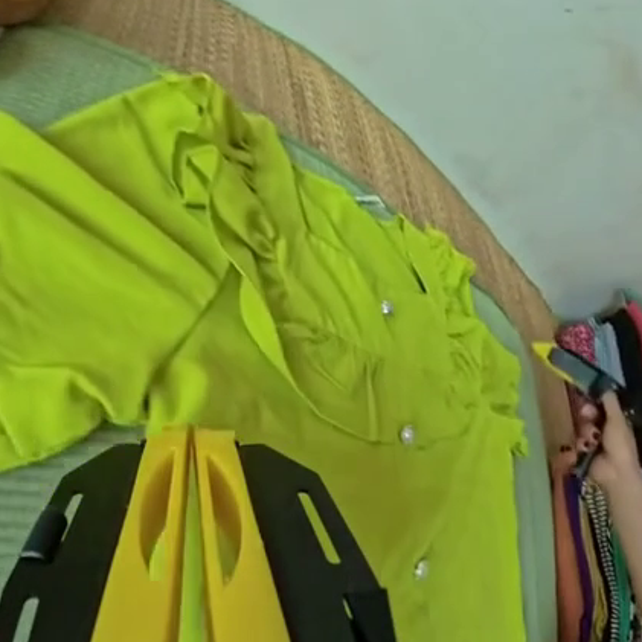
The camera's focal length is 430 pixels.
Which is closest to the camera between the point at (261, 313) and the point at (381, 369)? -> The point at (261, 313).
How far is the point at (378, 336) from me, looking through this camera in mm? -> Around 423 millimeters.
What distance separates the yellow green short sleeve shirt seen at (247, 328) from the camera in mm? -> Estimated at 287 millimeters.
